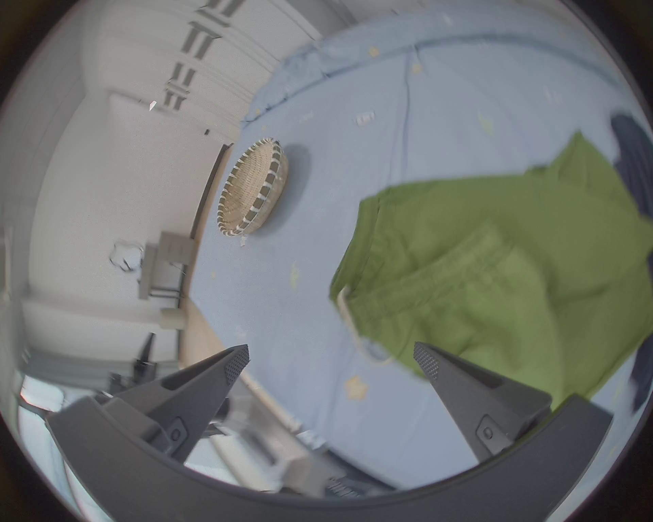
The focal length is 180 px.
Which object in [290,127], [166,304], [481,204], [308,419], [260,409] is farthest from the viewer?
[166,304]

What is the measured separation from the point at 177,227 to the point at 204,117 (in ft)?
5.988

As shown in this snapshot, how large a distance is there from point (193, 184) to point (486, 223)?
349.1 centimetres

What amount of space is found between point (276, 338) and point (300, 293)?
0.113 m

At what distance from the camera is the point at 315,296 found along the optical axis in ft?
0.970

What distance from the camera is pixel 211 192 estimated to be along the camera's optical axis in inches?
100.62

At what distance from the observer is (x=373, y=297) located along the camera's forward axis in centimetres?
18.7

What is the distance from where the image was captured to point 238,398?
0.316 m

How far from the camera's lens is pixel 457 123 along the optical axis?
0.192 metres

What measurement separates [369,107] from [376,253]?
33.0cm

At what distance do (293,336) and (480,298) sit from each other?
29.2cm

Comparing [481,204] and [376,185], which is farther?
[376,185]

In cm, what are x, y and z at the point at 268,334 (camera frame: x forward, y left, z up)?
(34.9, 12.3, -15.7)

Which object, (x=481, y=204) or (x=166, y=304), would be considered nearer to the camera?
(x=481, y=204)

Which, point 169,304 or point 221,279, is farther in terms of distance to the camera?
point 169,304

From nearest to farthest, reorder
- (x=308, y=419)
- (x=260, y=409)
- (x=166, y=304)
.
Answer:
(x=308, y=419), (x=260, y=409), (x=166, y=304)

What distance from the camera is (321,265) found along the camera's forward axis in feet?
0.989

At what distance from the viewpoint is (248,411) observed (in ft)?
0.997

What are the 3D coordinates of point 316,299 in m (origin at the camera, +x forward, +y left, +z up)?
(0.294, 0.016, -0.065)

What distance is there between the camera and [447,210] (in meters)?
0.169

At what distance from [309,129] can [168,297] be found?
3248mm

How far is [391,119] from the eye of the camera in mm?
265

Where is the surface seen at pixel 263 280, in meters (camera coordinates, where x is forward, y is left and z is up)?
(0.389, 0.142, -0.045)
